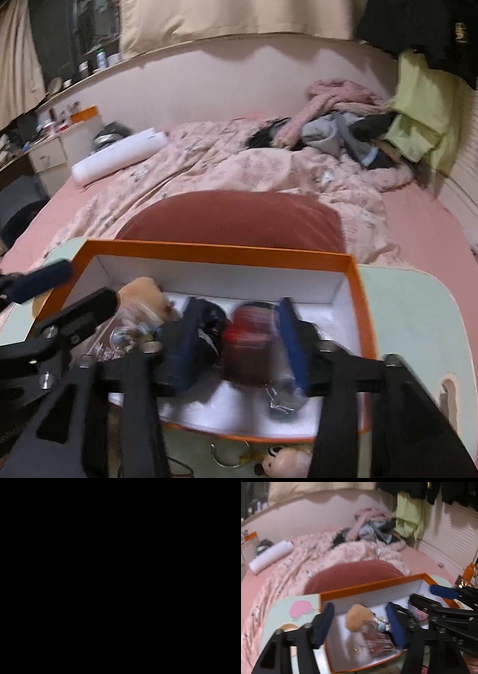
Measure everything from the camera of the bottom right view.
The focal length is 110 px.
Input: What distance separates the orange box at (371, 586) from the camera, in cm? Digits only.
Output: 19.7
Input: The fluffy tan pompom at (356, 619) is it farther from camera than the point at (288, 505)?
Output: No.
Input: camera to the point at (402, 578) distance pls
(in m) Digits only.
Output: 0.214
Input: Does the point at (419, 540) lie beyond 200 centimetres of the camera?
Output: No.
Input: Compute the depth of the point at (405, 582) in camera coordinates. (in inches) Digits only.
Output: 8.8
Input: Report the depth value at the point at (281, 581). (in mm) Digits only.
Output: 494
